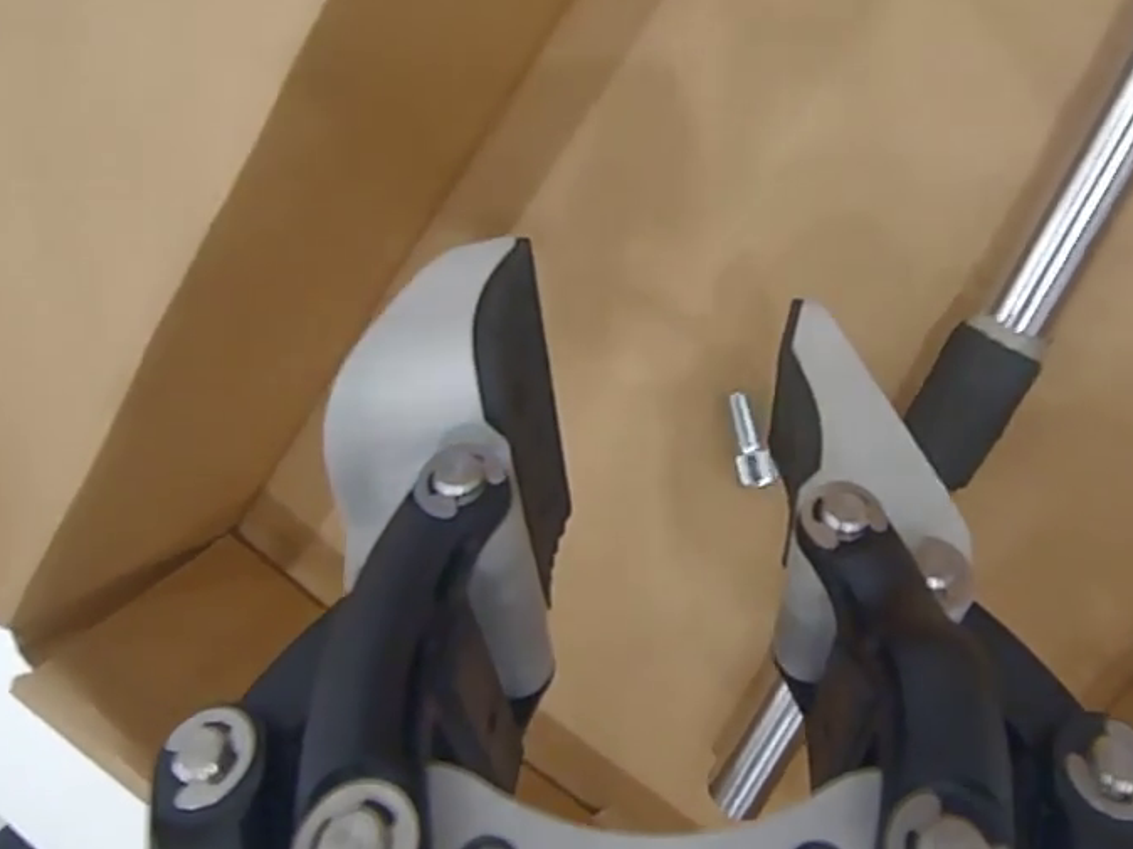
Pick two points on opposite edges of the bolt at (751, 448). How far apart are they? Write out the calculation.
True span ≈ 2.4 cm
Edges: (737, 392), (761, 488)
Span in pixels = √((761 − 737)² + (488 − 392)²) = 99 px
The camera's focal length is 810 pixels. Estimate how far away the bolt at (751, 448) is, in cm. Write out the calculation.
Distance from the camera = focal length × true span ÷ span in pixels = 810 × 2.4 ÷ 99 = 19.6 cm
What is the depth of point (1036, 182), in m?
0.171
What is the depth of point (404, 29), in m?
0.150
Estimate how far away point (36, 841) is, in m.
0.262
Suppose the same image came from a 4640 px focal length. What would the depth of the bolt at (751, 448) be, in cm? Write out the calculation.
Distance from the camera = focal length × true span ÷ span in pixels = 4640 × 2.4 ÷ 99 = 112.5 cm
